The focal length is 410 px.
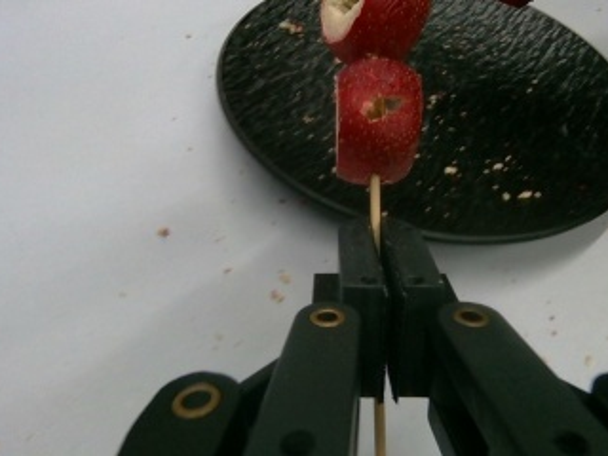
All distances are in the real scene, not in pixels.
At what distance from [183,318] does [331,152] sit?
0.296 feet

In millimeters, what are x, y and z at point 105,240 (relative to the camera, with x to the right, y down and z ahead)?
(-79, 5, 169)

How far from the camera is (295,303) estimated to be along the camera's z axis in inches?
6.08

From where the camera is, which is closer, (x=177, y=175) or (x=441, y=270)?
(x=441, y=270)

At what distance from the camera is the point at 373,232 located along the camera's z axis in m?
0.10

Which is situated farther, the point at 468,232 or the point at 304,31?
the point at 304,31

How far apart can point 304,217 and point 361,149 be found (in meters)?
0.09

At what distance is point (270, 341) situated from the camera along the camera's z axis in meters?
0.15

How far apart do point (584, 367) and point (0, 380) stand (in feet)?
0.65

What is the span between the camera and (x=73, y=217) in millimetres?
175

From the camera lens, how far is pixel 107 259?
6.47 inches

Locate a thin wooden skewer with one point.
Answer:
[373,194]

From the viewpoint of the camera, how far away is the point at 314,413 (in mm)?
52

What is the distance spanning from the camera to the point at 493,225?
0.496 ft

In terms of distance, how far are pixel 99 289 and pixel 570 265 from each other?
18.8cm

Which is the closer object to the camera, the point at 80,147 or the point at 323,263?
the point at 323,263

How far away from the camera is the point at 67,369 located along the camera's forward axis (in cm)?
14.0

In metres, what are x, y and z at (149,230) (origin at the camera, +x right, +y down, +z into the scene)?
(-0.063, 0.001, 0.172)
